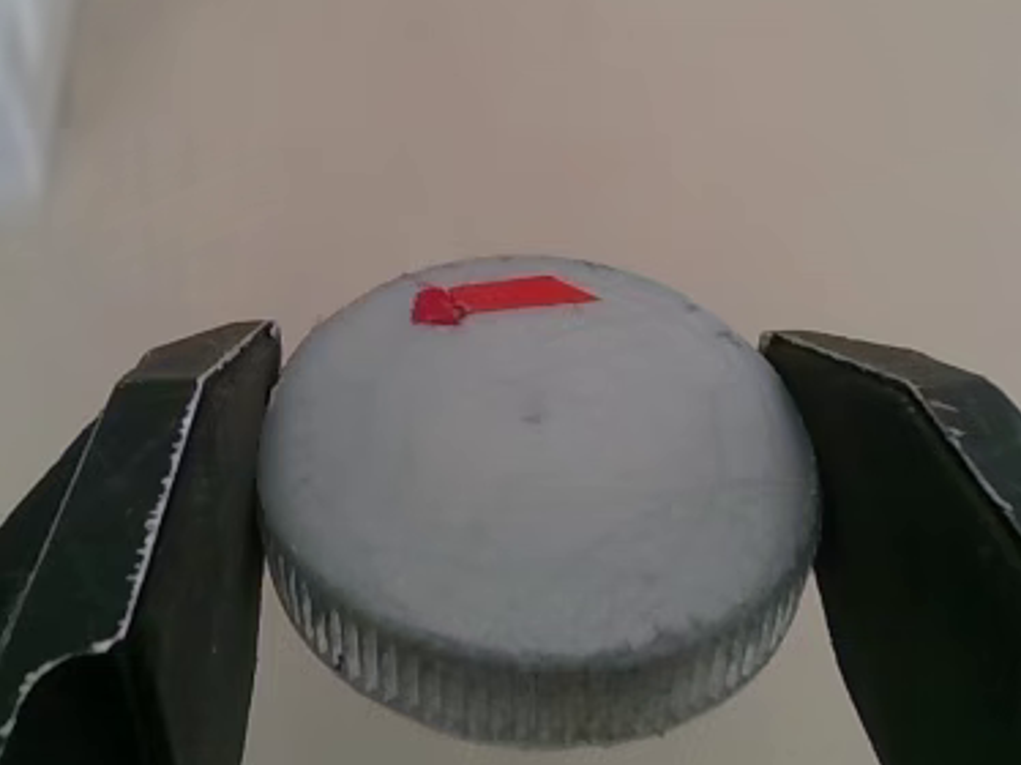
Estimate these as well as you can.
Tell me how wide the lid @ [536, 490] is. Measure in inches. Use a full sentence.
Answer: Width-wise, the lid @ [536, 490] comes in at 1.7 in.
what is distance of the lid @ [536, 490] to the camera
Measure in inches. Use a full sentence.
Answer: Measured from the camera, the lid @ [536, 490] is 3.2 in away.
